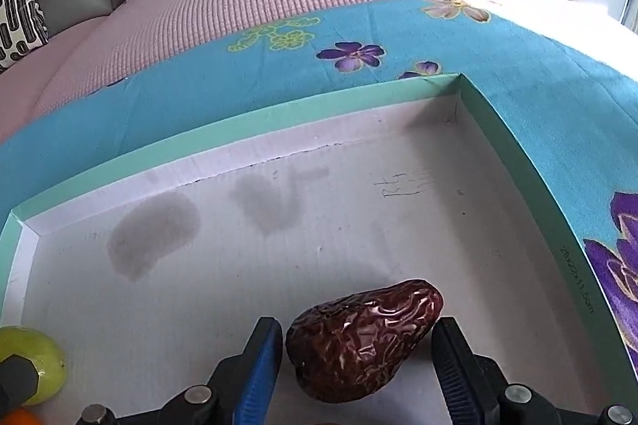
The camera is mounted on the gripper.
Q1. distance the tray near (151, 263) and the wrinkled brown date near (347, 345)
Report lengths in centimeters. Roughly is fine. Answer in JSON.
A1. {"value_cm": 11}

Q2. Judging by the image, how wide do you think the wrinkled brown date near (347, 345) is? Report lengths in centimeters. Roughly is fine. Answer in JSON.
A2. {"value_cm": 3}

